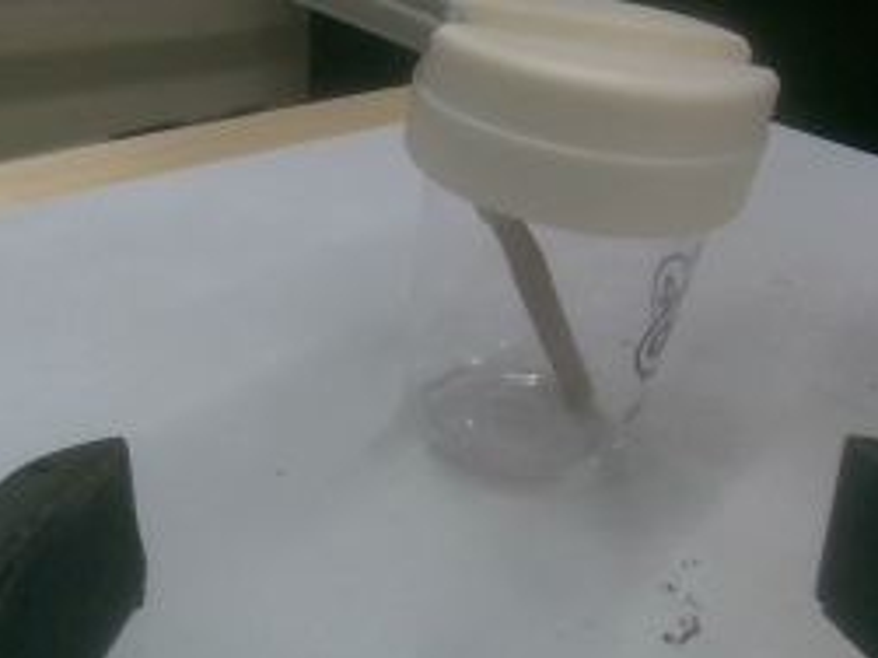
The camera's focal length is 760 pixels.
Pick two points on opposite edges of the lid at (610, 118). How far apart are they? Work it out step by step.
Real size ~ 7.5 cm
Edge pixels: (418, 80), (761, 149)
Size in the image = sqrt((761 - 418)**2 + (149 - 80)**2) = 350 px
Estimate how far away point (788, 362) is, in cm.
28.8
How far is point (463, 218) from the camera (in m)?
0.173
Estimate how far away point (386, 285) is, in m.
0.302
